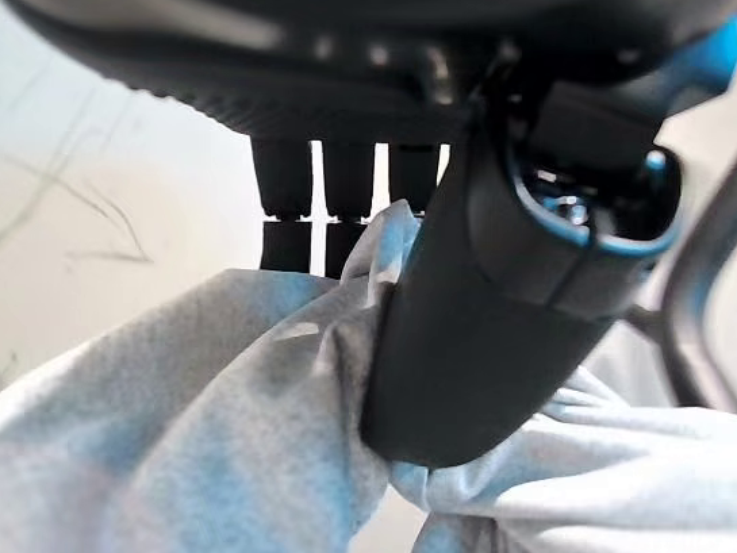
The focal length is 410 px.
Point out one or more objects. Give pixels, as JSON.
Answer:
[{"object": "thin grey bar", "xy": [736, 207]}]

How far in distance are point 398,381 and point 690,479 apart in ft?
0.241

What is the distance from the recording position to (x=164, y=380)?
10.6 cm

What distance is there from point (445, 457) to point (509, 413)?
0.020 m

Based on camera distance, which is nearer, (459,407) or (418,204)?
(459,407)

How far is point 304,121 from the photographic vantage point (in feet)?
0.244

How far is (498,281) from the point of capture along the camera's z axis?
61 mm

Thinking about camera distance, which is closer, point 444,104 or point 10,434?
point 444,104

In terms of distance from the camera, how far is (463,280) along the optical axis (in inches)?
2.54

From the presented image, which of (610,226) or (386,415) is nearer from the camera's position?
(610,226)

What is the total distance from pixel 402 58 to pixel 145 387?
97mm

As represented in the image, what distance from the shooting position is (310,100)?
63mm

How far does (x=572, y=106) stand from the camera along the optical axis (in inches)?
2.06

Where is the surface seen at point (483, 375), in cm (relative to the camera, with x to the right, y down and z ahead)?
(2.1, 1.8, 7.5)

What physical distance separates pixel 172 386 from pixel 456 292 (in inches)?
3.11

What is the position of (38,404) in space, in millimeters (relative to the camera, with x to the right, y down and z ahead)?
(-77, 30, 100)

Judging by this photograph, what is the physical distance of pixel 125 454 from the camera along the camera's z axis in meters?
0.099

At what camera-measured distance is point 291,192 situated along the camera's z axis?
12.9cm
